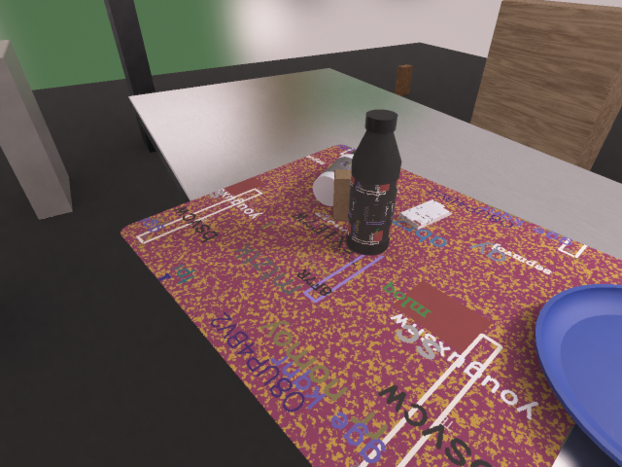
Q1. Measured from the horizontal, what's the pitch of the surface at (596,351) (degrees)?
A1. 0

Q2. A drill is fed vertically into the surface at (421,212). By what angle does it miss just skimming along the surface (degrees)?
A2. 90

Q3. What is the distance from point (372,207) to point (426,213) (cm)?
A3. 12.6

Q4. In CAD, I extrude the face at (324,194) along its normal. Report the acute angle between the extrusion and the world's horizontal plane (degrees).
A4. 0

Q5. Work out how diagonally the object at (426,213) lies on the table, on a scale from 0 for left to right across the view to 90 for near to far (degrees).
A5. 33

